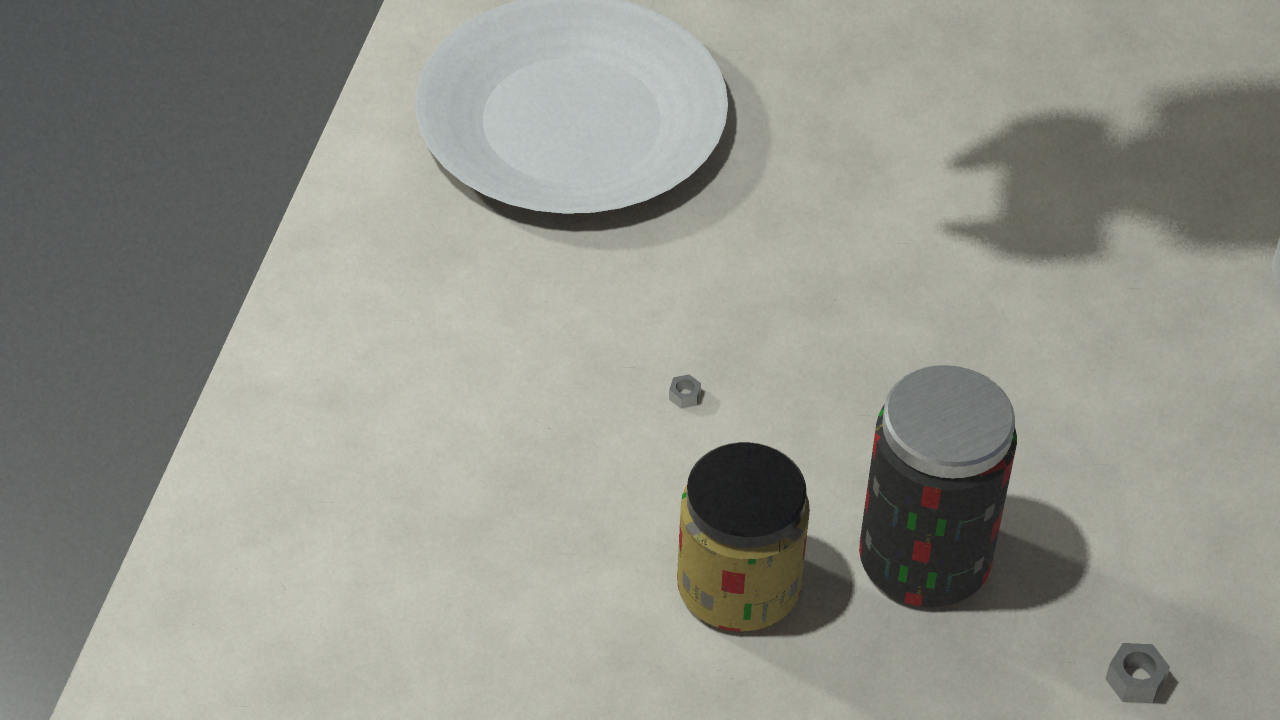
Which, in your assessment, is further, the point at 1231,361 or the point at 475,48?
the point at 475,48

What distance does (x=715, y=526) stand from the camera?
5.192 ft

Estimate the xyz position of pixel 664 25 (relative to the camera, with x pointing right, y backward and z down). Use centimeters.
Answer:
(1.8, -197.9, -24.9)

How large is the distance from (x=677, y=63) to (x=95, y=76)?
1055mm

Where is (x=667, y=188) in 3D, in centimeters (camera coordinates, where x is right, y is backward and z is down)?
(1.9, -186.8, -12.1)

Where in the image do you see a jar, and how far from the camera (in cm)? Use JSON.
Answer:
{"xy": [742, 536], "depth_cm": 157.9}

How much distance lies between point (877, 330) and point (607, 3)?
35.5 cm

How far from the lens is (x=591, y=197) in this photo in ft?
6.15

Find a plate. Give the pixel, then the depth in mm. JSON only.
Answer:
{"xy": [571, 104], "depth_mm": 1949}

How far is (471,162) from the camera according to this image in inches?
74.60

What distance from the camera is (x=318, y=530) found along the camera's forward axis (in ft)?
5.58

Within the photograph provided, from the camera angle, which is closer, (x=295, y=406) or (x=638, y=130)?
(x=295, y=406)

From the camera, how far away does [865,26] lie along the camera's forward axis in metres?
2.02

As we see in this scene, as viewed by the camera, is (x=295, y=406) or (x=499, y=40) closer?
(x=295, y=406)

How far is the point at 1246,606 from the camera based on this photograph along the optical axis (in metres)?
1.68

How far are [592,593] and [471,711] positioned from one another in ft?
0.38

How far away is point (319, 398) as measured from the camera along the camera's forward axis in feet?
5.81

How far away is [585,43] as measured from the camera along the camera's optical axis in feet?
6.51

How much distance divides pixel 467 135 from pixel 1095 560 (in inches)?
21.78
